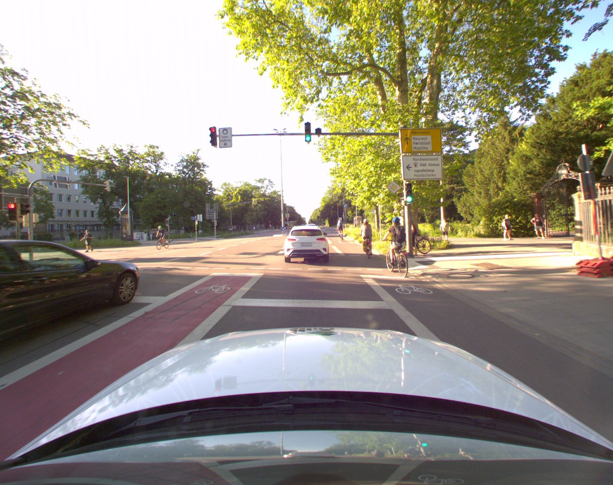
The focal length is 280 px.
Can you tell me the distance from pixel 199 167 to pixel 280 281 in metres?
50.4

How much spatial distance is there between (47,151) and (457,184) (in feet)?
219

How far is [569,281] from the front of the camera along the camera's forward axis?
6.07 m

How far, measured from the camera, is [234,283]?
298 inches

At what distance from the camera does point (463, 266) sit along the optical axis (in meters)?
8.90

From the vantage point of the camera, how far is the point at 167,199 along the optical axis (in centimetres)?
5047

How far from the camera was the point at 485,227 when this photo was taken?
73.7 ft

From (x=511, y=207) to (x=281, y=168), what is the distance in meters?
26.2

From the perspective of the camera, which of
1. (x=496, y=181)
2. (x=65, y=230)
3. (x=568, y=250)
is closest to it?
(x=568, y=250)

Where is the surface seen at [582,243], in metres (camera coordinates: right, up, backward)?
(9.30, -0.02, -9.31)

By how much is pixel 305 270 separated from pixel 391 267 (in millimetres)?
3102

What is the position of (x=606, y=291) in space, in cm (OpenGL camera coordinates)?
(558, -89, -520)

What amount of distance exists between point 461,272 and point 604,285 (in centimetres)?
285

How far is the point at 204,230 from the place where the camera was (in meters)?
55.1

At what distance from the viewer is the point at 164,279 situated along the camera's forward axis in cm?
821

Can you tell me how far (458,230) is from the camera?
33265 mm

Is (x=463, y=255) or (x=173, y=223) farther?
(x=173, y=223)

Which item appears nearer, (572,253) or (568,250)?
(572,253)

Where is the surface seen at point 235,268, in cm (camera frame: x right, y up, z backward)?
(-255, -91, -1004)

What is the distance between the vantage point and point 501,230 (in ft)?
69.7

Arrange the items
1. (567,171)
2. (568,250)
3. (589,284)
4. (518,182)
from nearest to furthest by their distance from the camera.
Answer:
(589,284) → (568,250) → (567,171) → (518,182)

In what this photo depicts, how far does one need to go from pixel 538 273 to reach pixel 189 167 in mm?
55331

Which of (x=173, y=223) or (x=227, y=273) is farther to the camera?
(x=173, y=223)
